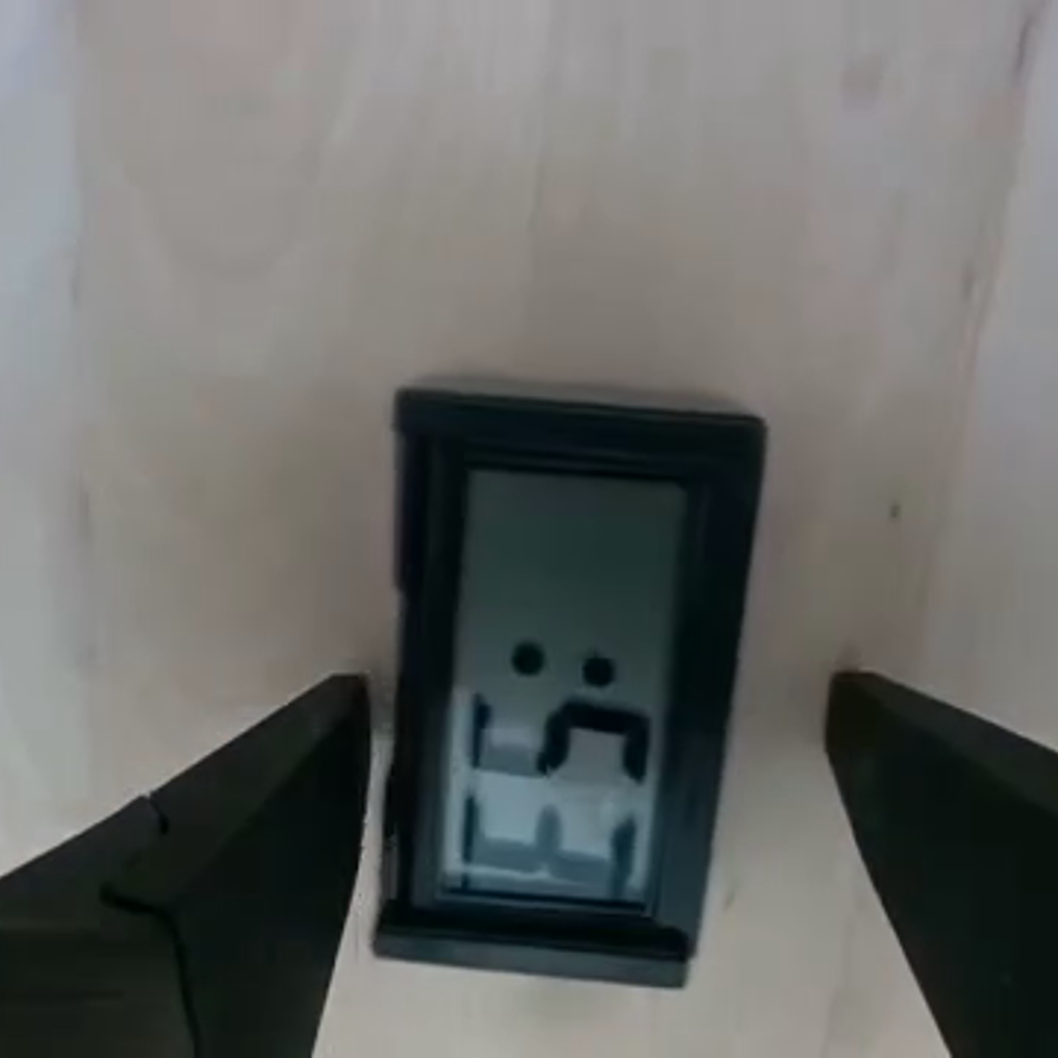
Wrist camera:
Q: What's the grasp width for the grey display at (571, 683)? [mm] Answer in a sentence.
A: Side to side, the width of the grey display at (571, 683) is about 34 mm.
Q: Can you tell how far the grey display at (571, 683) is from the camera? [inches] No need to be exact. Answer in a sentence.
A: The distance from the camera to the grey display at (571, 683) is 4 in.
